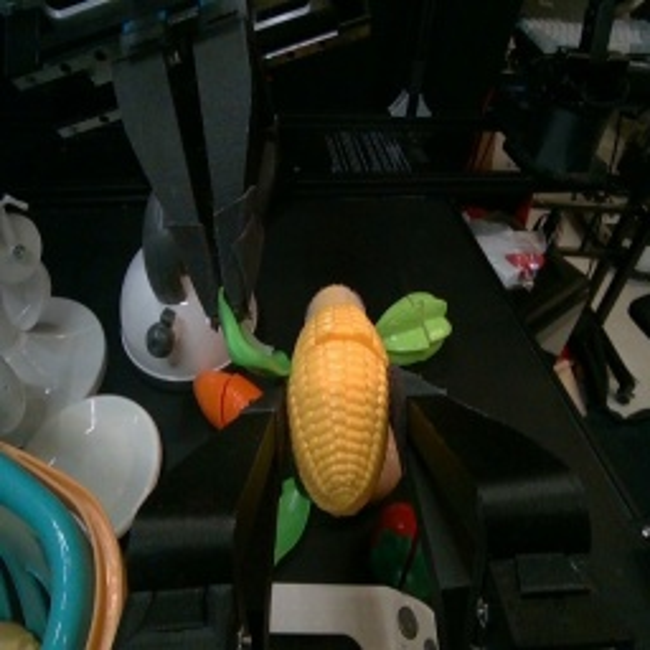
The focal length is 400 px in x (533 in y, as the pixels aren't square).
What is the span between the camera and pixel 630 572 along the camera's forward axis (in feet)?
0.905

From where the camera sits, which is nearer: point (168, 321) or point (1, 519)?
point (1, 519)

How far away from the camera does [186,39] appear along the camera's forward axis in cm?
12.2

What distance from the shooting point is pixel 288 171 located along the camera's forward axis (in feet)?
1.734

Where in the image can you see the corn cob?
(344,397)

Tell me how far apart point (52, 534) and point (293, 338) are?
0.226 metres

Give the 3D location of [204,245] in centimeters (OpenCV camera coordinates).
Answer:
(-3.7, -1.9, 12.2)

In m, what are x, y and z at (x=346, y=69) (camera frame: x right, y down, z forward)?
(0.031, -0.293, 0.600)

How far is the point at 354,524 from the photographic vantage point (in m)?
0.271

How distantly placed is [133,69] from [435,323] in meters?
0.277

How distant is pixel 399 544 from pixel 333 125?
475 millimetres

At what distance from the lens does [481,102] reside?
0.654 m

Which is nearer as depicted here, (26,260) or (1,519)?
(1,519)

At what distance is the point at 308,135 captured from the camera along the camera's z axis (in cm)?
58.7

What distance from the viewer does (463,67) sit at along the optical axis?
0.630m

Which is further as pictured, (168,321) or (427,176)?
(427,176)

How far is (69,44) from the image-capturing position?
5.22 inches
